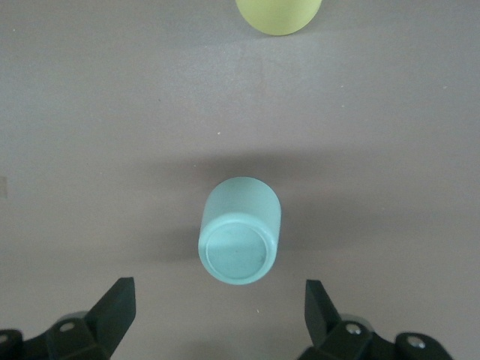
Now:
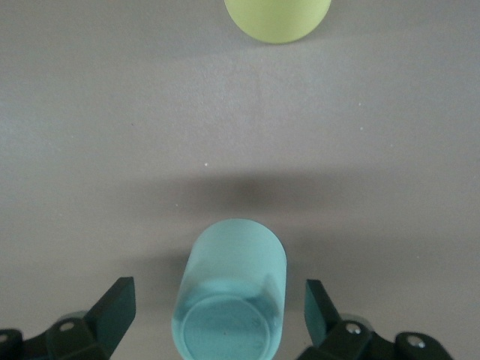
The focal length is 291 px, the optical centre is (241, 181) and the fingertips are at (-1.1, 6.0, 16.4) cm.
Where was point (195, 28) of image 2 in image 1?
[211, 20]
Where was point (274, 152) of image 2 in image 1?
[273, 124]
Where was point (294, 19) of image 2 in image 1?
[291, 14]
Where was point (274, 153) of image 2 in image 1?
[273, 125]
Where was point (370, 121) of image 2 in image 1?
[349, 100]
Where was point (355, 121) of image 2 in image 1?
[337, 99]
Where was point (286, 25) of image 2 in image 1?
[284, 19]
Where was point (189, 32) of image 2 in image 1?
[206, 24]
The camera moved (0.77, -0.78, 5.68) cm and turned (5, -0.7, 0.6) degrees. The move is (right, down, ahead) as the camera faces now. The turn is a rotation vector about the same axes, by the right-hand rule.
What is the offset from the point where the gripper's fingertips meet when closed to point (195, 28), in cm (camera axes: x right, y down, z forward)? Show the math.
Same point in image 1: (211, 20)
Lens distortion: small
Without the rotation = (211, 20) rotated by (-5, 0.7, -0.6) degrees = (214, 52)
Shift in y = 52 - 28 = 24 px
Pixels from centre = 52 - 181 = -129 px
Depth = (focal length * move down - pixels from centre * move ahead) / shift = (291 * (-0.78) - (-129) * 5.68) / 24 = (-226.98 - (-732.72)) / 24 = 505.74 / 24 = 21.1 cm
Right of the camera = (x - centre x) * depth / focal length = (195 - 241) * 21.1 / 291 = -3.3 cm
Down from the camera = (y - centre y) * depth / focal length = (28 - 181) * 21.1 / 291 = -11.1 cm
Offset = (right, down, depth) - fingertips = (-3.3, -11.1, 21.1) - (-1.1, 6.0, 16.4) = (-2.2, -17.1, 4.7) cm
Between the fingers? no
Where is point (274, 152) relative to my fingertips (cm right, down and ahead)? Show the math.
Same point in image 1: (273, 124)
Lens distortion: small
Without the rotation = (273, 124) rotated by (-5, 0.7, -0.6) degrees = (276, 150)
Shift in x = 276 - 274 = 2 px, too small to triangulate
Depth by eye ~ 21.0 cm
Right of the camera = (x - centre x) * depth / focal length = (274 - 241) * 21.0 / 291 = 2.4 cm
Down from the camera = (y - centre y) * depth / focal length = (152 - 181) * 21.0 / 291 = -2.1 cm
Offset = (right, down, depth) - fingertips = (2.4, -2.1, 21.0) - (-1.1, 6.0, 16.4) = (3.5, -8.1, 4.6) cm
Between the fingers? no
